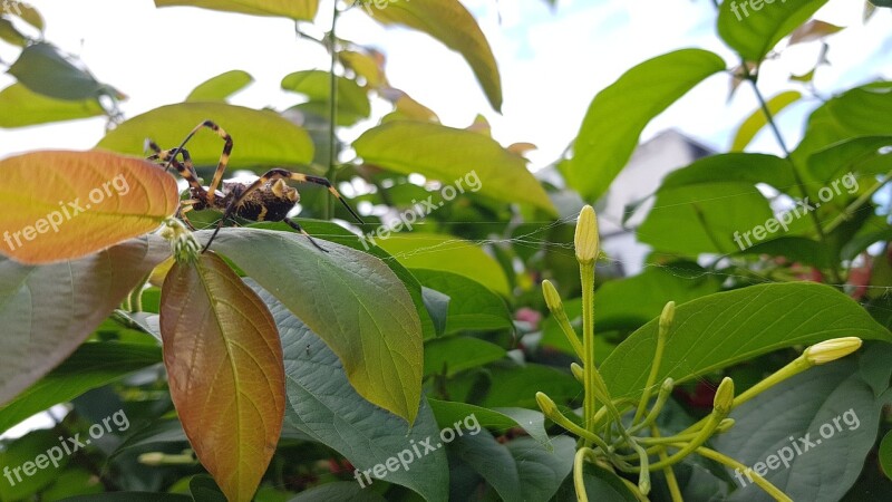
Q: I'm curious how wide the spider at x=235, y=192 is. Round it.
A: 4 centimeters
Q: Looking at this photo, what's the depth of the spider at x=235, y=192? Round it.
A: 32 centimeters
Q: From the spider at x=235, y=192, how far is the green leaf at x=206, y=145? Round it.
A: 8 centimeters
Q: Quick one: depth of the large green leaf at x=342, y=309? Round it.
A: 24 centimeters
